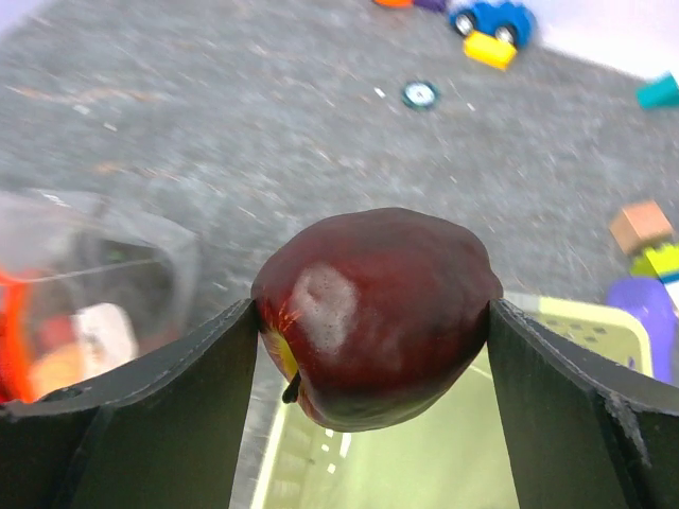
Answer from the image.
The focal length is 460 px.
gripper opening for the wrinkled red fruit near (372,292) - 3.1 inches.
